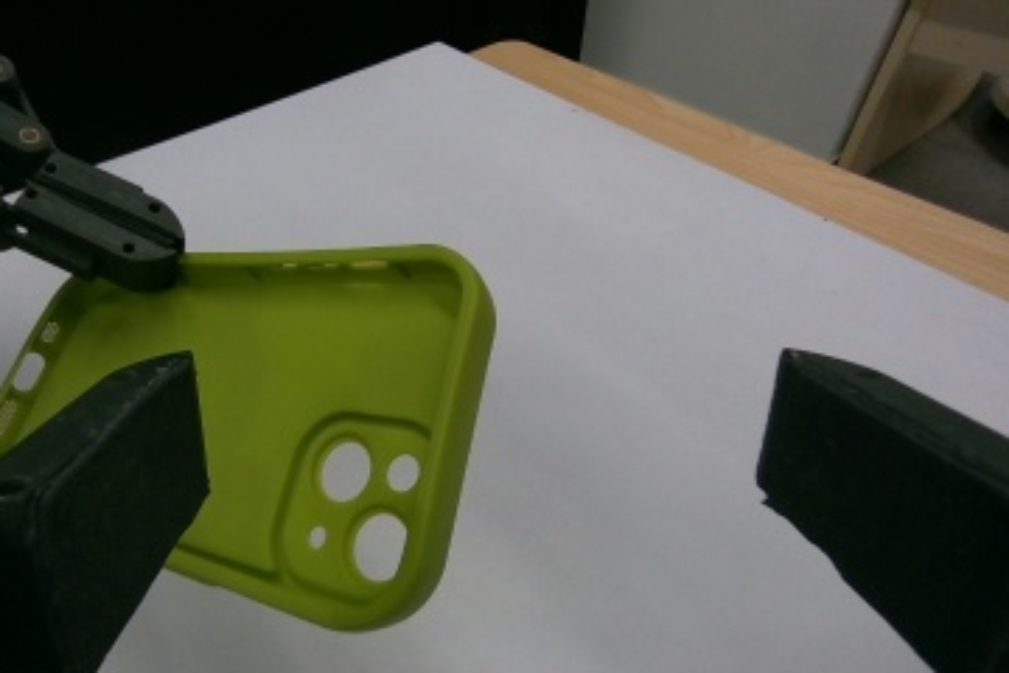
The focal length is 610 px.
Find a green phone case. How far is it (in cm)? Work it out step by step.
Location: (337, 337)
Opposite edges: (184, 572), (298, 252)
Size in the image = sqrt((298 - 184)**2 + (572 - 252)**2) = 340 px
True size ~ 7.5 cm
Distance from the camera = focal length * true size / size in the image = 610 * 7.5 / 340 = 13.5 cm
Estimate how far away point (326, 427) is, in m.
0.131
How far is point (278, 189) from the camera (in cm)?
44.8
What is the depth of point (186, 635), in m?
0.231
